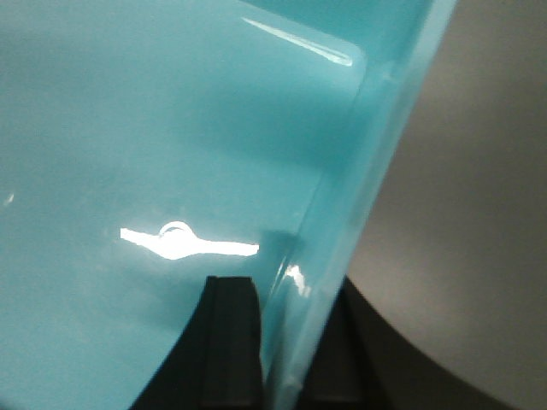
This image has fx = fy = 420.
<question>How far does the spot at pixel (367, 33) lie from the point of view of this shot?</question>
<answer>17.1 cm</answer>
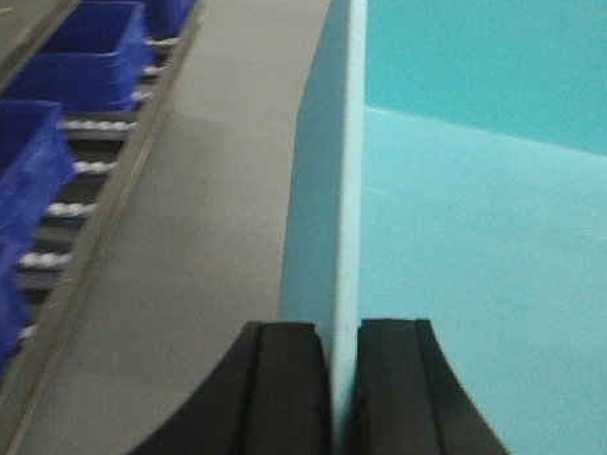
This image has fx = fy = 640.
<question>How far does the spot at pixel (117, 396) lie from the point of view of this shot?</question>
<answer>131.4 cm</answer>
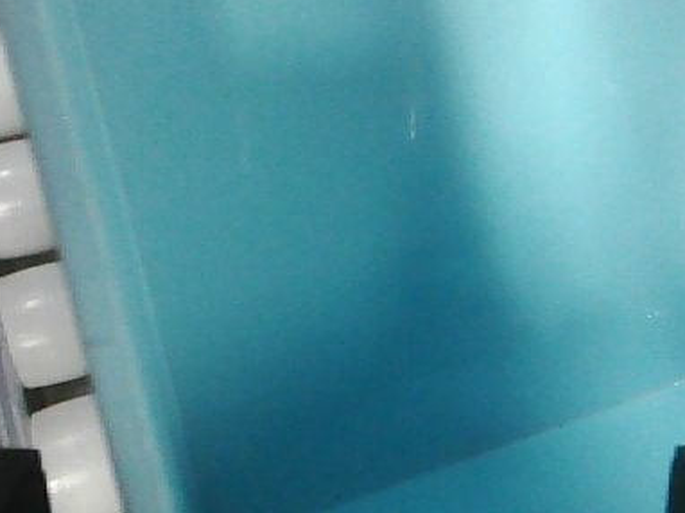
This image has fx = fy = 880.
<question>How far does the spot at pixel (187, 488) lie from the point of view of this shot?</question>
<answer>21.3 cm</answer>
